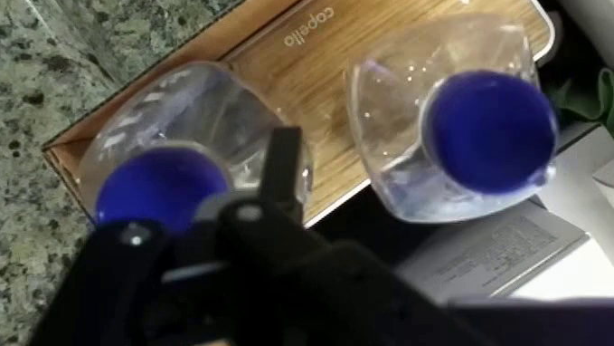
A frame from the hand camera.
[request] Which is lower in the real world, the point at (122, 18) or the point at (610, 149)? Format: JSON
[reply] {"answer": "point at (122, 18)"}
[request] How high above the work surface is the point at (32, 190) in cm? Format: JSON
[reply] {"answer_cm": 11.5}
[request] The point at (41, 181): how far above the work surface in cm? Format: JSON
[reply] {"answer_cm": 11.5}
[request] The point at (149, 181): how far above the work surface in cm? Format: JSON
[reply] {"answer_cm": 33.9}
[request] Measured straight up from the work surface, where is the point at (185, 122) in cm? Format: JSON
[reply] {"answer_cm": 26.8}
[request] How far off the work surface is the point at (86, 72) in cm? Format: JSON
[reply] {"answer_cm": 11.4}
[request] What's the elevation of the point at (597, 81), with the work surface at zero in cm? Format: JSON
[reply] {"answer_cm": 13.5}
